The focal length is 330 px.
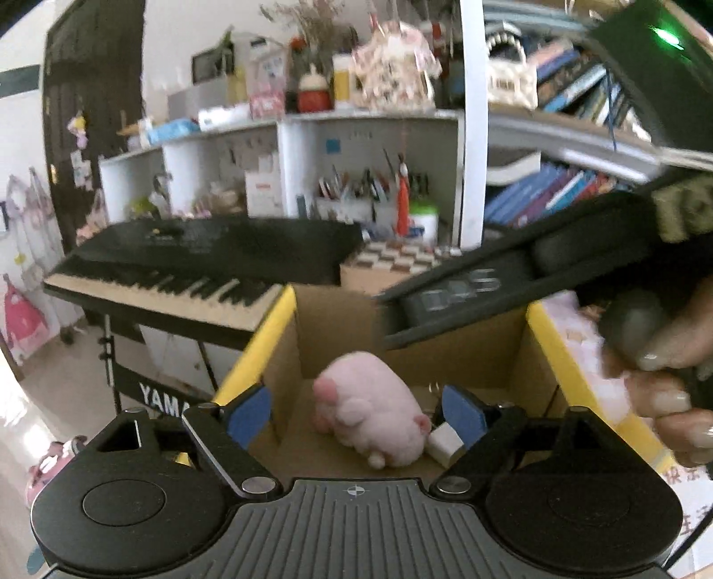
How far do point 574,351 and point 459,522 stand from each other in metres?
0.450

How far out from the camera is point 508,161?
0.550 m

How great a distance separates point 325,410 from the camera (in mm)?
259

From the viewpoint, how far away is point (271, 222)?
71.7 cm

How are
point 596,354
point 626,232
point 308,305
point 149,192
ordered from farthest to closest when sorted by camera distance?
point 149,192
point 596,354
point 308,305
point 626,232

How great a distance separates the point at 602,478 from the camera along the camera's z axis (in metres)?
0.051

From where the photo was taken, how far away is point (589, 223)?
0.073 meters

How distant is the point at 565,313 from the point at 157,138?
111.6cm

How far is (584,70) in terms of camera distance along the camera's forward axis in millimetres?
403

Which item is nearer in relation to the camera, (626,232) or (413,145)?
(626,232)

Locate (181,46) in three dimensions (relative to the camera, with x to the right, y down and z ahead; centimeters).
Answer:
(-64.1, -94.8, 79.6)

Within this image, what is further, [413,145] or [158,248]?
[413,145]

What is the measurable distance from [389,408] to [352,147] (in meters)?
0.799

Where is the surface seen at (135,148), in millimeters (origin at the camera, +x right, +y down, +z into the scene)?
(-743, -531, 832)

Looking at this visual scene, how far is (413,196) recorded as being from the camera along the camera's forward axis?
2.508 feet

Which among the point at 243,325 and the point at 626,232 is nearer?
the point at 626,232

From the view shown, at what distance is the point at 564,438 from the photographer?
70 mm

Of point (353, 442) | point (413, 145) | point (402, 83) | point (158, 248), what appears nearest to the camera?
point (353, 442)

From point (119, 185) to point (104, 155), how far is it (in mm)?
446

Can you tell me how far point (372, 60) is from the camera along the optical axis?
47.5cm

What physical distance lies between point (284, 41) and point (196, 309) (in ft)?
2.685

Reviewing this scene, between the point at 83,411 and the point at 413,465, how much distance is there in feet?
5.574

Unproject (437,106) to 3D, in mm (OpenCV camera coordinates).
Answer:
(151, -383, 539)
